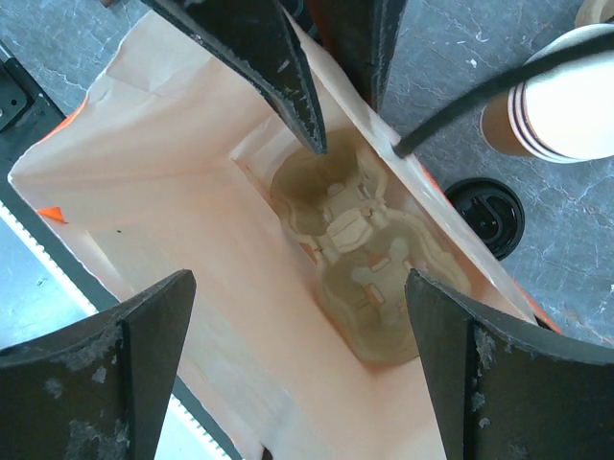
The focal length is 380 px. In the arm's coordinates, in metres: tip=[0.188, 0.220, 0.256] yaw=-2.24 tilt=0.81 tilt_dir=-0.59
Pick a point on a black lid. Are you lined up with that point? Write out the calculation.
Black lid: pixel (486, 203)
Spot straight below the gripper: (321, 236)
Error right in the image: about 0.161 m
Error up in the image: about 0.034 m
Image right, in the arm's axes = (cos(yaw), sin(yaw)) = (cos(-2.24), sin(-2.24)) = (-0.620, -0.784)
Image up, in the arm's axes = (-sin(yaw), cos(yaw)) = (0.784, -0.620)
Move = error right * image right + error up * image up = 0.161 * (-0.620, -0.784) + 0.034 * (0.784, -0.620) = (-0.073, -0.147) m
New position = tip + move = (0.188, 0.220) + (-0.073, -0.147) = (0.115, 0.073) m
Length of the move = sqrt((-0.073)^2 + (-0.147)^2) = 0.164 m
Lined up (within 0.02 m)? 0.164 >= 0.02, so no
